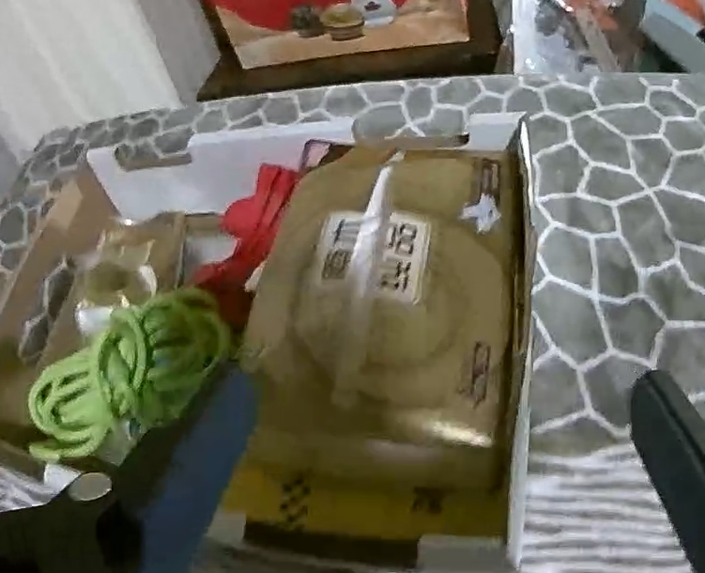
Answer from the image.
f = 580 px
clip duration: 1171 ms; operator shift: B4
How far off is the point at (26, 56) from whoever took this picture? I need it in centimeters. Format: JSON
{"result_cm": 47.7}
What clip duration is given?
1171 ms
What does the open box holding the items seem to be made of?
It seems to be made of cardboard.
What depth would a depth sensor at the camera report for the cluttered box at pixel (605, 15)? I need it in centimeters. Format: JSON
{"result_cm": 60.3}
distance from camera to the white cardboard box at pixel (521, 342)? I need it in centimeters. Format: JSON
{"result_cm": 17.3}
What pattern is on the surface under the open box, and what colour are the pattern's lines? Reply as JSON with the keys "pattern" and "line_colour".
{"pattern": "irregular grey stone-like shapes", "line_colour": "white"}
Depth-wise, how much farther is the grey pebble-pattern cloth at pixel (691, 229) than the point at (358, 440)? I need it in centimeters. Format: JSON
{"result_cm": 7.0}
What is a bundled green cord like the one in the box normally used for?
Tying or fastening things
